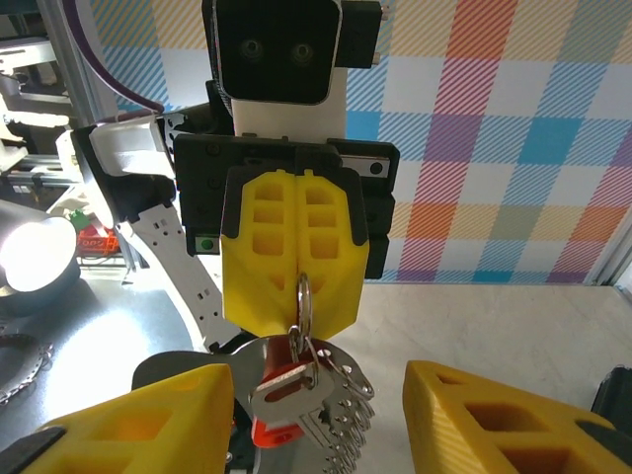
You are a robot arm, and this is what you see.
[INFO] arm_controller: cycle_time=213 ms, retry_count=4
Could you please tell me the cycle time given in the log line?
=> 213 ms
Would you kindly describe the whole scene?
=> A robot arm with black and white parts pinches a metal ring between its yellow fingers, with a silver key and a chain hanging below. Another pair of yellow fingers reaches in from the bottom of the view. Behind them are a pale surface and a multicoloured checked backdrop, with a bright lamp on the left.
How far is the point located at x=269, y=436 located from the point located at x=313, y=398?
=> 0.9 inches
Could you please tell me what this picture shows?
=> A robot gripper with yellow fingers is holding a metal ring with a silver key and a chain hanging from it, in front of a colourful checked backdrop.
Tell me which of the spot at x=218, y=341 and the point located at x=313, y=398 is more distant from the lens.
=> the spot at x=218, y=341
From this vantage point, how far off is the point located at x=269, y=436?
=> 4.9 inches
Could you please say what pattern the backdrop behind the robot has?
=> A colourful checked pattern
